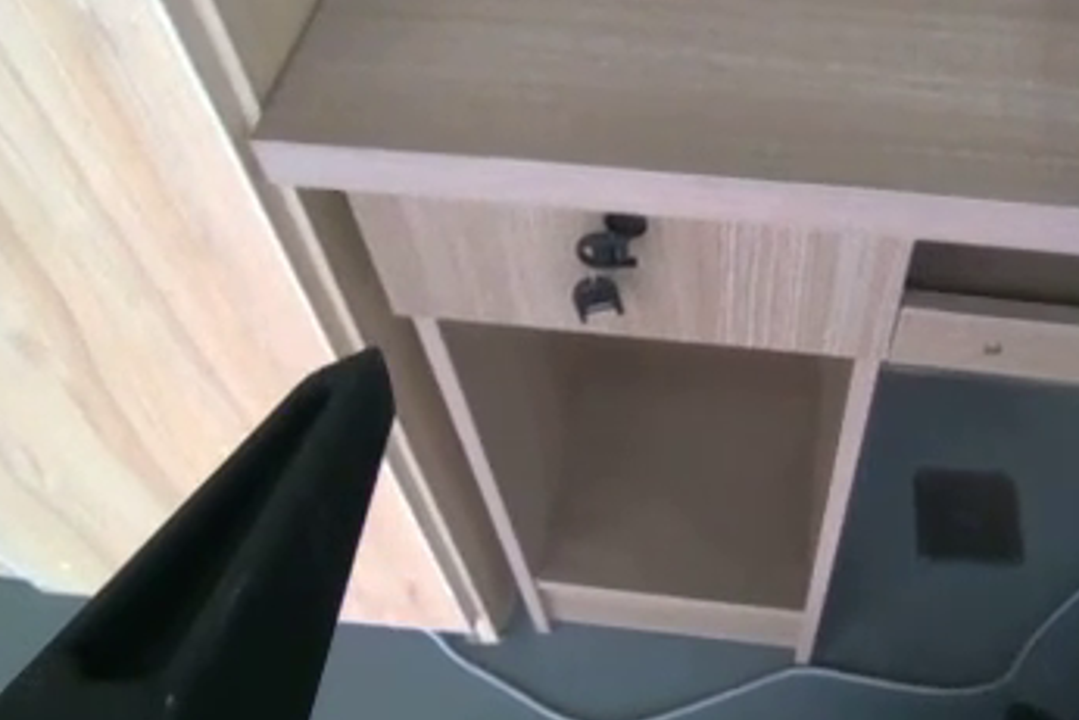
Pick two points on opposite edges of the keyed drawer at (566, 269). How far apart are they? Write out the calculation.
Actual size ≈ 28.2 cm
Edges: (374, 252), (895, 299)
Size in pixels = sqrt((895 - 374)^2 + (299 - 252)^2) = 523 px
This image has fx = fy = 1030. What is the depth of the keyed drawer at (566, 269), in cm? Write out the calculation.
Depth = focal length * actual size / size in pixels = 1030 * 28.2 / 523 = 55.5 cm
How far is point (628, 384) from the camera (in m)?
1.072
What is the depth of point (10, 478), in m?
0.801
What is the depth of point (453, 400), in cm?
70.1
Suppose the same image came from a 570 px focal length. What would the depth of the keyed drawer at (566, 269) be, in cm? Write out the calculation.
Depth = focal length * actual size / size in pixels = 570 * 28.2 / 523 = 30.7 cm
